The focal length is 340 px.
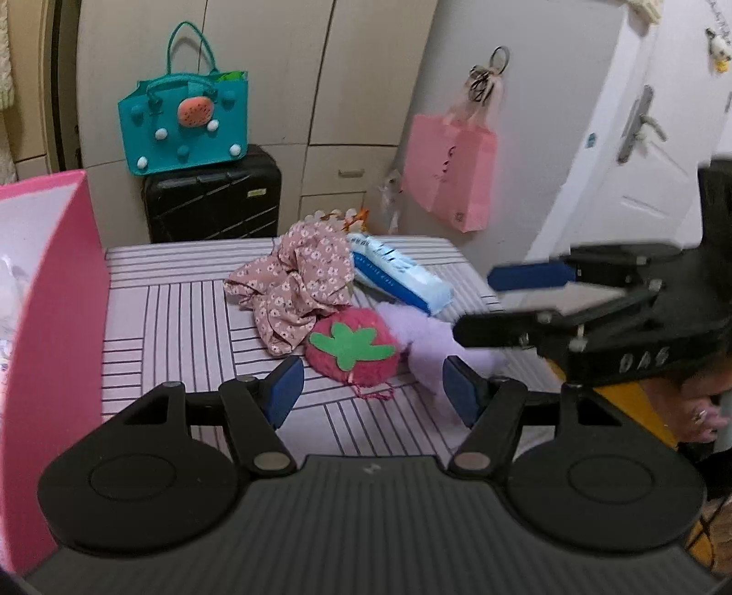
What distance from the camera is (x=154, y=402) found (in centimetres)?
7.8

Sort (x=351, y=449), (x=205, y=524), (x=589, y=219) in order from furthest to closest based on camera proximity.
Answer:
(x=589, y=219)
(x=351, y=449)
(x=205, y=524)

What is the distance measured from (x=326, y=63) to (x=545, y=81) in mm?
607

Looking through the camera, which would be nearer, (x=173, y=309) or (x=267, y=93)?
(x=173, y=309)

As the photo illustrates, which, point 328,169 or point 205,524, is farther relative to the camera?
point 328,169

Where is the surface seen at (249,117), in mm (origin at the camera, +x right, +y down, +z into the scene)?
(-344, -472, 857)

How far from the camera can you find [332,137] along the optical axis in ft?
3.397

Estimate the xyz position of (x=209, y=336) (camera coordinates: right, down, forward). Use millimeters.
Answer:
(-124, 42, 242)

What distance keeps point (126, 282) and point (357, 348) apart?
22.1 cm

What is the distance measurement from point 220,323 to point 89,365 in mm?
113

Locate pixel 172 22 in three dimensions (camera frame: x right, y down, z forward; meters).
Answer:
(-0.491, -0.648, 0.552)

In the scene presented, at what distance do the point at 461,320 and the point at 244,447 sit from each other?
0.127 metres

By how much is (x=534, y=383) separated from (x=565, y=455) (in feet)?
0.838

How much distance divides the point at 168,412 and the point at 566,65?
854 millimetres

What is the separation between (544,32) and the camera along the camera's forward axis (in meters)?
0.571

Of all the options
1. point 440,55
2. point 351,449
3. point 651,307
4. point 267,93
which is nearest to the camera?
point 651,307

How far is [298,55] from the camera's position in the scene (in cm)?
79.4

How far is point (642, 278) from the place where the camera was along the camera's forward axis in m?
0.147

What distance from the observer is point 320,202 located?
1192 millimetres

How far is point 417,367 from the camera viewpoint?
0.232 m

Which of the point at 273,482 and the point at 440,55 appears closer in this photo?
the point at 273,482

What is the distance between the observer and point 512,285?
0.204 meters

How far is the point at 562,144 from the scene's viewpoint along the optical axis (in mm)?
616
